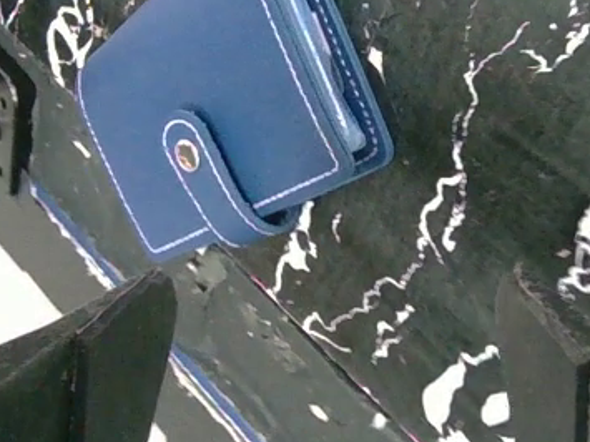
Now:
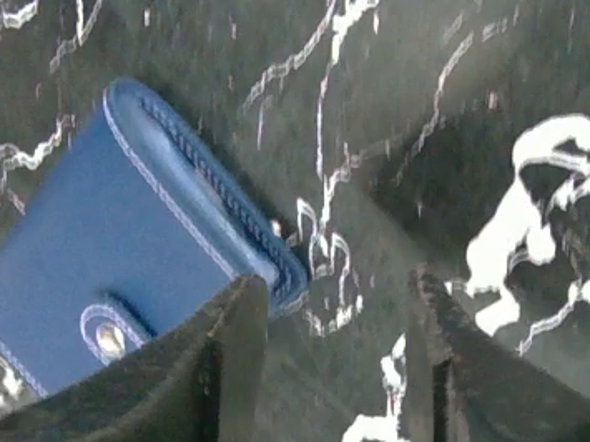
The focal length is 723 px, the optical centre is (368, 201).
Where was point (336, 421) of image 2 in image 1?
[569, 202]
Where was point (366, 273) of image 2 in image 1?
out of view
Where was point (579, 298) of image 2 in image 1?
out of view
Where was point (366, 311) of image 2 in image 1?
out of view
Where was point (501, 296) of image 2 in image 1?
out of view
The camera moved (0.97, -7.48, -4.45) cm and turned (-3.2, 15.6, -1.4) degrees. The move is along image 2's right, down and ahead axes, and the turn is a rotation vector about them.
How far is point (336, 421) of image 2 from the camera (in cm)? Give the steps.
Match in image 1: (569, 202)
Lens distortion: small
Corrected for the turn = (569, 202) rotated by (3.2, -15.6, 1.4) degrees = (368, 164)
Disparity in y = 164 − 421 = -257 px
Pixels from centre = 164 − 201 = -37 px
Depth = (focal length × move down − pixels from centre × move ahead) ÷ disparity = (723 × (-7.48) − (-37) × (-4.45)) ÷ (-257) = (-5408.04 − 164.65) ÷ (-257) = -5572.69 ÷ (-257) = 21.7 cm
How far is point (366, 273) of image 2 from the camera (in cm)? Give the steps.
Match in image 1: out of view, so can't triangulate
Depth ≈ 19.5 cm
